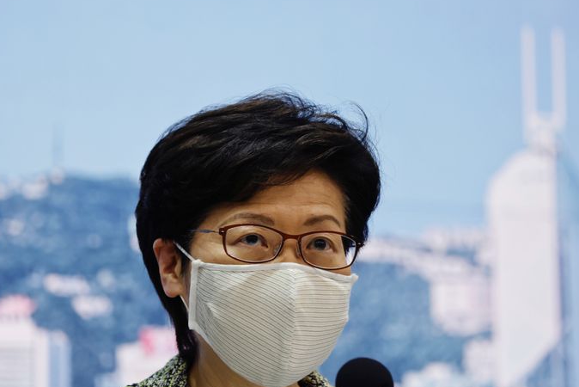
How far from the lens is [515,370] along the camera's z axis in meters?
6.14

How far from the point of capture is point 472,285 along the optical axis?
6.22 m

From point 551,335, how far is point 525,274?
22 cm

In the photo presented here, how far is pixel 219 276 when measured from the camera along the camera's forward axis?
2.61 meters

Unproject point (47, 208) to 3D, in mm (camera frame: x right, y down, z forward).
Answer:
(-680, 42, 5255)

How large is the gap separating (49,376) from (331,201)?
2685mm

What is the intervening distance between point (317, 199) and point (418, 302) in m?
3.53

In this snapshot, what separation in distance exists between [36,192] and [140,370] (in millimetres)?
610

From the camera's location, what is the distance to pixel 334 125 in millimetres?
2731

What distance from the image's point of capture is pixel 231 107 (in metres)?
2.68

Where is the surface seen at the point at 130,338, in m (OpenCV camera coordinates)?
(-0.46, 0.42, 5.38)

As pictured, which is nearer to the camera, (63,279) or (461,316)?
(63,279)

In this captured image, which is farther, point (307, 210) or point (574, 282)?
point (574, 282)

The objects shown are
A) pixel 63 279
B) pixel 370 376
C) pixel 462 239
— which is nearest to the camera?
pixel 370 376

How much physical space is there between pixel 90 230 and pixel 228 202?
279cm

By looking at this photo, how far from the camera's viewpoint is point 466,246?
6.18 meters

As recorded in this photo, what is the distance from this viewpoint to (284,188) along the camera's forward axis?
2576 mm

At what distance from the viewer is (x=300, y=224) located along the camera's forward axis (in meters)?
2.58

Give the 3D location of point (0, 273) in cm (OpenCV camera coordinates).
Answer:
(-79, 22, 514)

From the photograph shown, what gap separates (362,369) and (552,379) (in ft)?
12.5

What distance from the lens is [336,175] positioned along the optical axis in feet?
8.95

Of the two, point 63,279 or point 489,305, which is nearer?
point 63,279

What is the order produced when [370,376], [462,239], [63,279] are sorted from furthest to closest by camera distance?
[462,239] > [63,279] > [370,376]
